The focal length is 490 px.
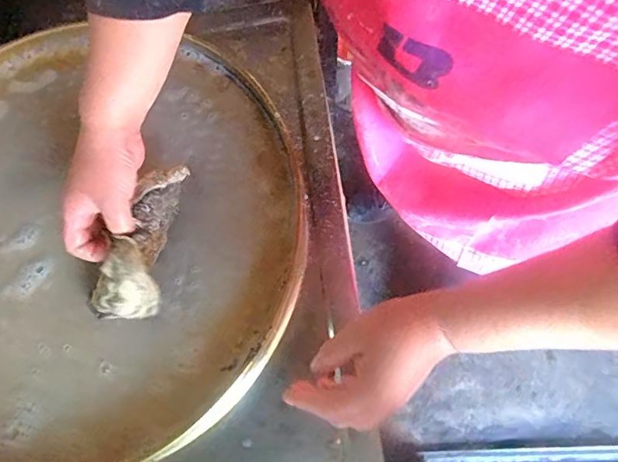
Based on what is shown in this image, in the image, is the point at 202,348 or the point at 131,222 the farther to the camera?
the point at 202,348

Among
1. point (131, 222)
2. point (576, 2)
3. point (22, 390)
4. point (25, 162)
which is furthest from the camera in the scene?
point (25, 162)

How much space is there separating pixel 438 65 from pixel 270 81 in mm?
374

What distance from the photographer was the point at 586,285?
1.129 feet

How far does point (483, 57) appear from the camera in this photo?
24.3 cm

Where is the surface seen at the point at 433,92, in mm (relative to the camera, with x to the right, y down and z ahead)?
(71, -81, 285)

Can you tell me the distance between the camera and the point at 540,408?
1.16 metres

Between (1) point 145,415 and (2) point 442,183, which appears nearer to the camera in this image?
(1) point 145,415

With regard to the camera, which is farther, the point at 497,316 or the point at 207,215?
the point at 207,215

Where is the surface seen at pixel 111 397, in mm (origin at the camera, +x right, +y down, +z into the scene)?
(-193, 161, 472)

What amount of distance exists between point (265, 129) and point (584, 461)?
103.0cm

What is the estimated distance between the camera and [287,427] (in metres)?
0.50

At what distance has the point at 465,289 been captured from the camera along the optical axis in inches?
15.36

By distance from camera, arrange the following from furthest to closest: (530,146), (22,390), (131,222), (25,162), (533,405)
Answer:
(533,405)
(25,162)
(22,390)
(131,222)
(530,146)

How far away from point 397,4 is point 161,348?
0.39m

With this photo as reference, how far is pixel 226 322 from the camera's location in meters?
0.49

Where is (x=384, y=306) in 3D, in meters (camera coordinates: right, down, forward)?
(0.059, 0.059, 0.407)

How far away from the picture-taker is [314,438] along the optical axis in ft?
1.63

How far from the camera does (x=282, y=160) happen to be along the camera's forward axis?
1.834 feet

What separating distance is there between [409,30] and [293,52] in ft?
1.33

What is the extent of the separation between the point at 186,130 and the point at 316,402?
1.103ft

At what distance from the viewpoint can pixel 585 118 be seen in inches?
9.79

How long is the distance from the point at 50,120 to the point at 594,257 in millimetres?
584
